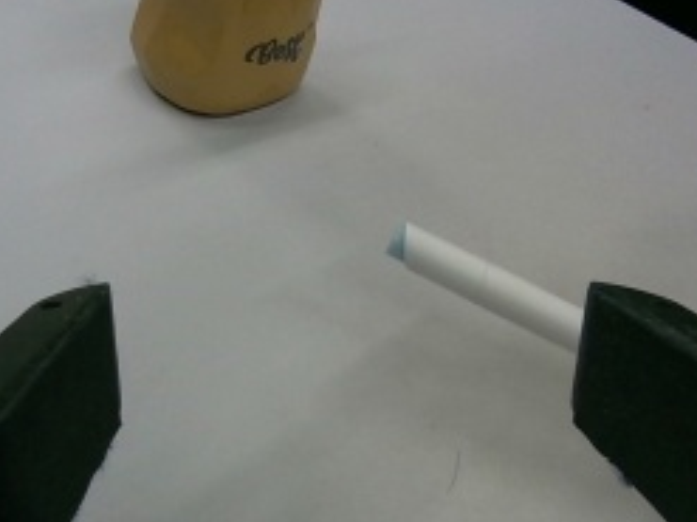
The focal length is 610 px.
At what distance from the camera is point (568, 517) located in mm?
183

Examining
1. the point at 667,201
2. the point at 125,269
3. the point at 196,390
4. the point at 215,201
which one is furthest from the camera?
the point at 667,201

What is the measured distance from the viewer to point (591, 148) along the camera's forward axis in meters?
0.35

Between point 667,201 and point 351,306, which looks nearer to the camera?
point 351,306

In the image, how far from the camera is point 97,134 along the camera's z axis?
250mm

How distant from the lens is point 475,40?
1.349 feet

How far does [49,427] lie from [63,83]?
0.790 ft

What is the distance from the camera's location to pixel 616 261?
0.914 feet

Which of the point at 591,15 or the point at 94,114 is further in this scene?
the point at 591,15

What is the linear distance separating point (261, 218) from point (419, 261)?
0.08 m

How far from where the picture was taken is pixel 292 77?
0.943 ft

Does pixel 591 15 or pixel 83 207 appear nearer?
pixel 83 207

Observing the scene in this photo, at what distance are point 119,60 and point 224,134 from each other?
0.07 meters

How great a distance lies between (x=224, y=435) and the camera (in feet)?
0.56

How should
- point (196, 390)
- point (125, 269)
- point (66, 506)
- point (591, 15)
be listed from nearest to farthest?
point (66, 506) < point (196, 390) < point (125, 269) < point (591, 15)

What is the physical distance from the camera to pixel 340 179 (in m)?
0.27

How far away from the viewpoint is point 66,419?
76mm

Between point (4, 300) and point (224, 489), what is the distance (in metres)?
0.09

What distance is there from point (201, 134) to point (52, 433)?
8.36 inches

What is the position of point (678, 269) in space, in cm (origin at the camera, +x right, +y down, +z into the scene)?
(14.7, 0.4, 28.6)

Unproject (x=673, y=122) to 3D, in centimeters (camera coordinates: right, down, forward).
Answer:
(19.8, -8.5, 39.4)

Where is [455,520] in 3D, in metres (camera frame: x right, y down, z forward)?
(0.030, 0.073, 0.172)

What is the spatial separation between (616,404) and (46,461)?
78mm
